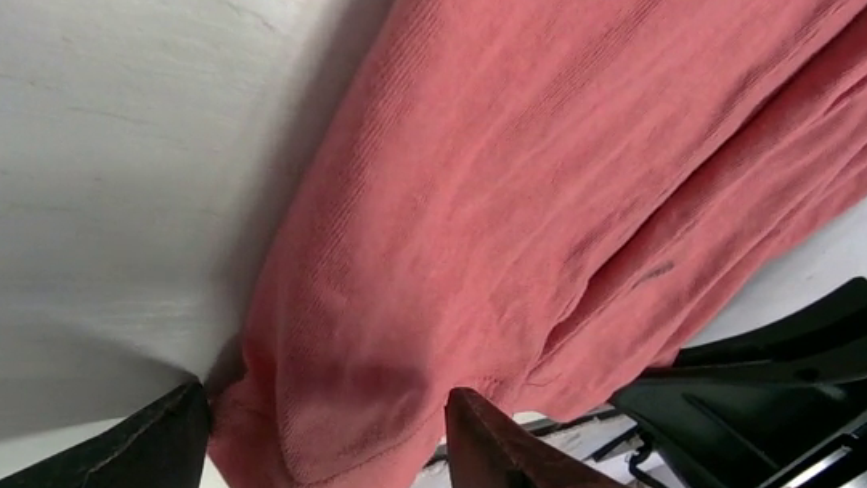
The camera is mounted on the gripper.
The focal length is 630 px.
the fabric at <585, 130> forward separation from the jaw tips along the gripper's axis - 3.4 centimetres
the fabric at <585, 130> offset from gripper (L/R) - right: 5.5 centimetres
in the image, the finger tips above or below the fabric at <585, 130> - below
